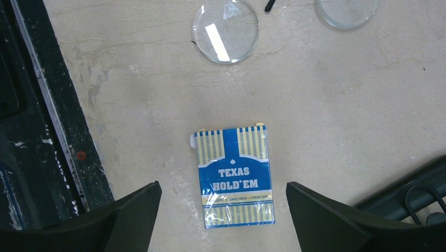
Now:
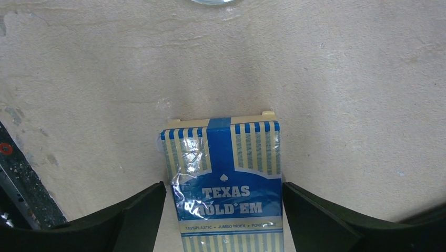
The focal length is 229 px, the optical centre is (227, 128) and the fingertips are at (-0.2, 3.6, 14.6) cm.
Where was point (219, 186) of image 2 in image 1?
[229, 168]
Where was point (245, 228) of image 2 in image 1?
[247, 200]
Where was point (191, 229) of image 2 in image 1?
[209, 202]
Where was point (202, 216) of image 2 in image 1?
[218, 191]
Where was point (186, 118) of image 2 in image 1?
[208, 128]
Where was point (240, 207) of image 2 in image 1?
[243, 183]
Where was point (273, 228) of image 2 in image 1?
[266, 200]
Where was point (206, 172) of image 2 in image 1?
[221, 158]
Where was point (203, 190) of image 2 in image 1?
[219, 171]
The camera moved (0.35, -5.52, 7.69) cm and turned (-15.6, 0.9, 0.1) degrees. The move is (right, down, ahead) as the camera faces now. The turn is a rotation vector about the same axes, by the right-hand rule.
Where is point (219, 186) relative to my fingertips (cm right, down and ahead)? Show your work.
Match in image 1: (229, 168)
Lens distortion: small
Without the rotation = (229, 168) rotated by (15.6, -0.9, -0.1) degrees = (225, 105)
Shift in y = 105 - 186 = -81 px
Pixels from centre = 105 - 128 = -23 px
Depth = (focal length * move down - pixels from centre * move ahead) / shift = (229 * (-5.52) - (-23) * 7.69) / (-81) = (-1264.08 - (-176.87)) / (-81) = -1087.21 / (-81) = 13.4 cm
Right of the camera = (x - centre x) * depth / focal length = (219 - 227) * 13.4 / 229 = -0.5 cm
Down from the camera = (y - centre y) * depth / focal length = (186 - 128) * 13.4 / 229 = 3.4 cm
From the fingertips = (right, down, depth) - fingertips = (-0.5, 3.4, 13.4) - (-0.2, 3.6, 14.6) = (-0.3, -0.2, -1.2) cm
Would closing now pinch that exact spot? maybe
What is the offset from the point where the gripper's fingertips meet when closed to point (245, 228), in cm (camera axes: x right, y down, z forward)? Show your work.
Match in image 1: (247, 200)
Lens distortion: small
Without the rotation = (247, 200) rotated by (15.6, -0.9, -0.1) degrees = (243, 135)
Shift in y = 135 - 228 = -93 px
Pixels from centre = 135 - 128 = 7 px
Depth = (focal length * move down - pixels from centre * move ahead) / shift = (229 * (-5.52) - 7 * 7.69) / (-93) = (-1264.08 - 53.83) / (-93) = -1317.91 / (-93) = 14.2 cm
Right of the camera = (x - centre x) * depth / focal length = (245 - 227) * 14.2 / 229 = 1.1 cm
Down from the camera = (y - centre y) * depth / focal length = (228 - 128) * 14.2 / 229 = 6.2 cm
From the fingertips = (right, down, depth) - fingertips = (1.1, 6.2, 14.2) - (-0.2, 3.6, 14.6) = (1.3, 2.6, -0.4) cm
Would closing now pinch that exact spot? maybe
